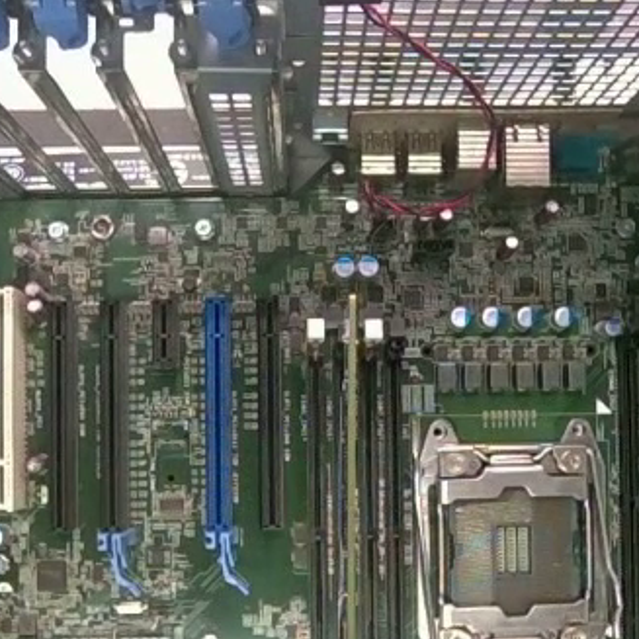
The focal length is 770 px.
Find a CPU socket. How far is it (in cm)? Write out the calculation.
Location: (516, 573)
Edge pixels: (419, 551), (609, 546)
Apparent span = √((609 - 419)² + (551 - 546)²) = 190 px
True span ≈ 7.6 cm
Depth = focal length · true span / apparent span = 770 · 7.6 / 190 = 30.8 cm
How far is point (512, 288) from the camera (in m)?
0.312
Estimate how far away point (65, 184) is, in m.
0.296
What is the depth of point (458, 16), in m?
0.214
